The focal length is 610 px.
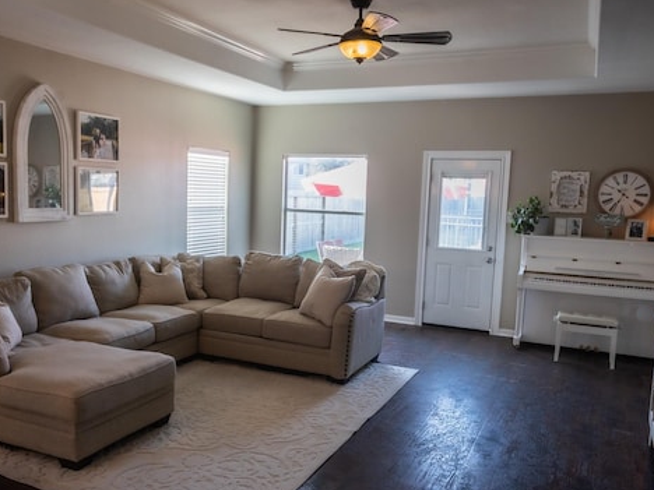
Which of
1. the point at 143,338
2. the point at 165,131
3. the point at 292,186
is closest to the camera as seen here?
the point at 143,338

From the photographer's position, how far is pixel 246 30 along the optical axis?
5214mm

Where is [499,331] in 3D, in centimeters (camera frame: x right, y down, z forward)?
(189, 96, 688)

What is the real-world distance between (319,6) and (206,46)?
1.29 meters

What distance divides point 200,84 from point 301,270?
226cm

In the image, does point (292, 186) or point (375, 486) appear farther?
point (292, 186)

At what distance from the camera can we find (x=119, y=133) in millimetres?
5654

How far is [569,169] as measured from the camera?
6477 millimetres

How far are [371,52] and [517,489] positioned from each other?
9.20 feet

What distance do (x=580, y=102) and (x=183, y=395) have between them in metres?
4.84

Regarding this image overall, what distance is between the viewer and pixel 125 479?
3126 millimetres

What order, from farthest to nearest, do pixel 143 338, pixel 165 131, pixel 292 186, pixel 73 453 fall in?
1. pixel 292 186
2. pixel 165 131
3. pixel 143 338
4. pixel 73 453

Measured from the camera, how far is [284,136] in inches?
306

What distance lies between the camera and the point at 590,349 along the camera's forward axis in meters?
6.28

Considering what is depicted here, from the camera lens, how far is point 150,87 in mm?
6011

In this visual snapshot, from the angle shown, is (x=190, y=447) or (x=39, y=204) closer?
(x=190, y=447)

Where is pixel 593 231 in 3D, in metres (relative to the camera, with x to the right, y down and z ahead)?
(2.67, -0.14, 6.39)

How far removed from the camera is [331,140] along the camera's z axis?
7.52 m

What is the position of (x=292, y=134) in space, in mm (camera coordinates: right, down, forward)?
(-438, -1388, 7726)

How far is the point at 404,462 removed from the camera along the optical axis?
3572 millimetres

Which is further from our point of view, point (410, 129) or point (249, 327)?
point (410, 129)

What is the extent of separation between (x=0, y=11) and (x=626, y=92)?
18.2 feet

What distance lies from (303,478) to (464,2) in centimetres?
333
